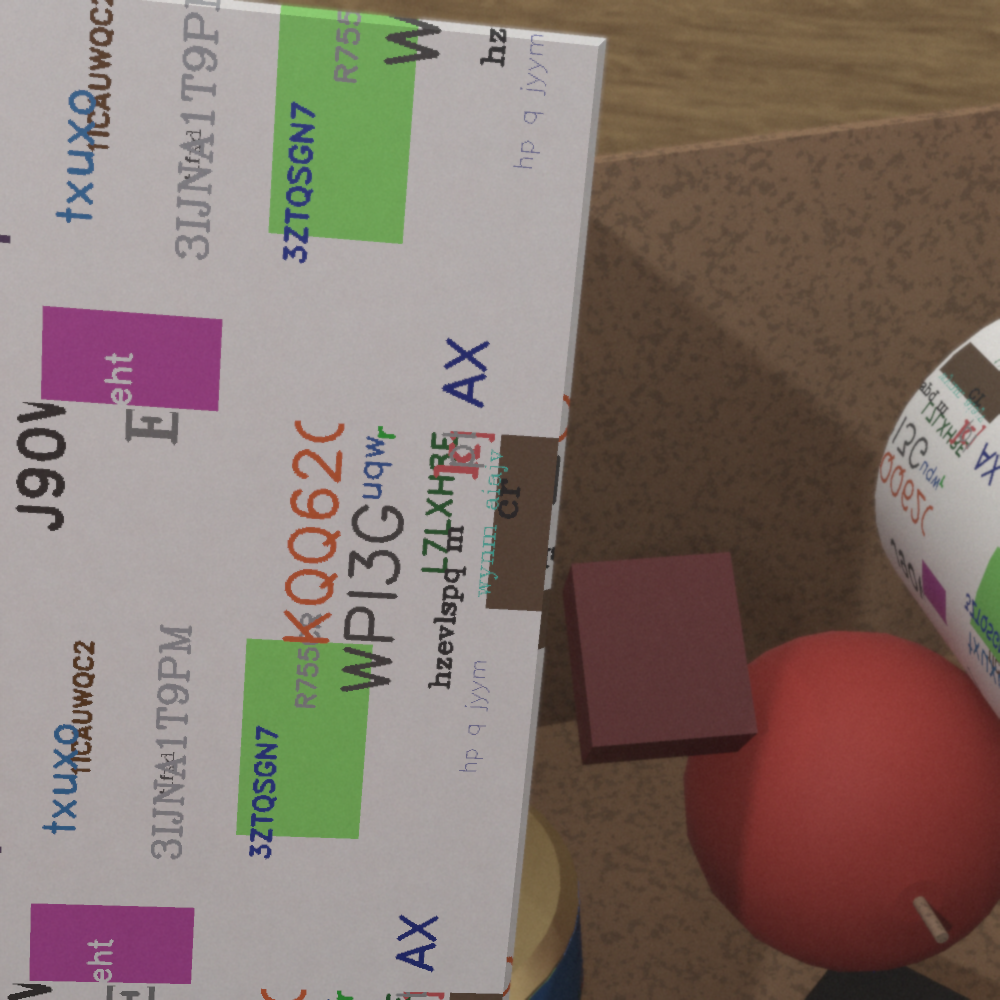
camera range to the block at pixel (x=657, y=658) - 290 millimetres
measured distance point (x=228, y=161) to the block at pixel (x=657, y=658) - 177 millimetres
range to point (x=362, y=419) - 139 millimetres
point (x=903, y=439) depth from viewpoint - 316 millimetres
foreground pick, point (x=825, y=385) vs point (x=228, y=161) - Point (x=228, y=161)
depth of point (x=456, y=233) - 136 millimetres
